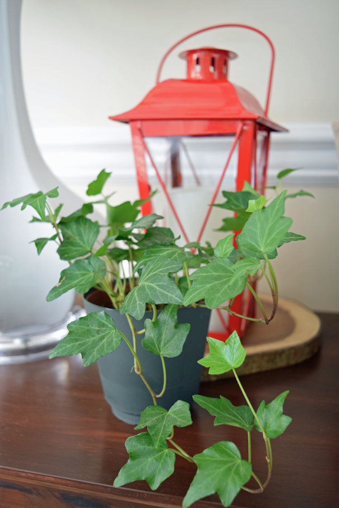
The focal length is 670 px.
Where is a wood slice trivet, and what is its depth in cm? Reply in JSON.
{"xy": [277, 339], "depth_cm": 66.3}
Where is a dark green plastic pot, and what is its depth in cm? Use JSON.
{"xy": [176, 367], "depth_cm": 53.6}
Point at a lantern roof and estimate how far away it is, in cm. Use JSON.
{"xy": [199, 94], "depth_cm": 61.8}
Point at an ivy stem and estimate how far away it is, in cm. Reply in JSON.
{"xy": [262, 430], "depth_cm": 44.6}
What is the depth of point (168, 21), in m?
0.86
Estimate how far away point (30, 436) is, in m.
0.54
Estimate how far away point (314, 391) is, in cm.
60.3
